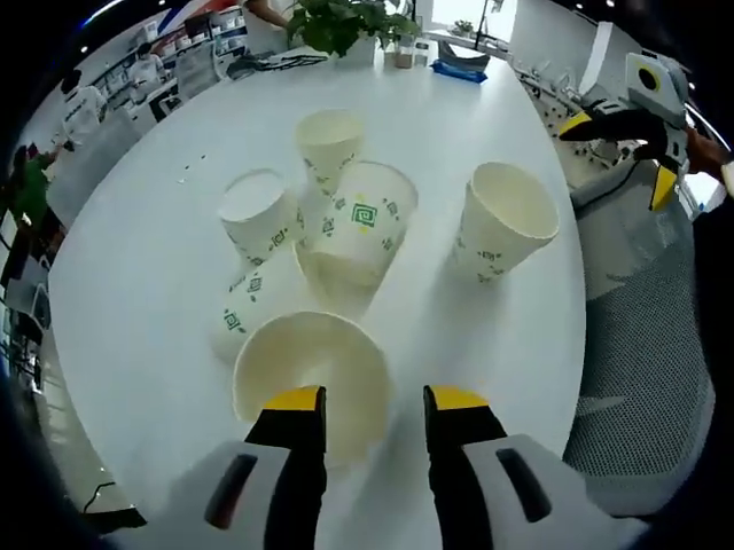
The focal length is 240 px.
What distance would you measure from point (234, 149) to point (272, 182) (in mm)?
267

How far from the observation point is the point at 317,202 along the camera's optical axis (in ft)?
0.825

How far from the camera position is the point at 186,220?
24.3cm

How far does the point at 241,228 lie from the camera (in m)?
0.140

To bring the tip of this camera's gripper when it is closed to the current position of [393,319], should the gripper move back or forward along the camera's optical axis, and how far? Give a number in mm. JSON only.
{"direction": "forward", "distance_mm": 70}

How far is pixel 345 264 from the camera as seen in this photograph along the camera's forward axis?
161mm

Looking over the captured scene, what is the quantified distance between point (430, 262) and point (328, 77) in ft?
1.981

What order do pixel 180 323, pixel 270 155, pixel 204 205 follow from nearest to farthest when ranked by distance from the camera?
1. pixel 180 323
2. pixel 204 205
3. pixel 270 155

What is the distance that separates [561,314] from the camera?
19.5 centimetres

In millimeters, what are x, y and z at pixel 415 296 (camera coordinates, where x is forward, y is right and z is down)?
(204, 36, 19)

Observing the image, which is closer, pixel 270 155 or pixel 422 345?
pixel 422 345

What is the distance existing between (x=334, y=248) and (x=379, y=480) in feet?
0.581

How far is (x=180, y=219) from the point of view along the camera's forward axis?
0.245m

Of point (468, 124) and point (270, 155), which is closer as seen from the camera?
point (270, 155)

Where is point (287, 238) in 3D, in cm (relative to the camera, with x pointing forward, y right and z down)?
(16.5, -6.2, -2.5)

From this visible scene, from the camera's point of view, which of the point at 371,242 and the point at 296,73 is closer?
the point at 371,242

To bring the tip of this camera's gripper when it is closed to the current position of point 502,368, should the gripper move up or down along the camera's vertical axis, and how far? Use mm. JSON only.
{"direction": "down", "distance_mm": 30}

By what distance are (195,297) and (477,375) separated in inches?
10.71

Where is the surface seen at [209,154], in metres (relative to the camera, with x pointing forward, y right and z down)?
(0.315, -0.289, -0.211)

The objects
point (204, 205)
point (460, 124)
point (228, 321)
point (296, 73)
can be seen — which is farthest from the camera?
point (296, 73)

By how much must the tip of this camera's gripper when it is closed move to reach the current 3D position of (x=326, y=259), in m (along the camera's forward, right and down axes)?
(0.038, -0.029, -0.060)

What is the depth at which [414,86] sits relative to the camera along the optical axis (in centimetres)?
44.5

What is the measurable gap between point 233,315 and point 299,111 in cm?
41.1

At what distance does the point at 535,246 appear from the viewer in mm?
128

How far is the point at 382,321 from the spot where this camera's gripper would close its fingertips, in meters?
0.070

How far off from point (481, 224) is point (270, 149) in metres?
0.317

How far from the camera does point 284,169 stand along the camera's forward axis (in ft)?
0.920
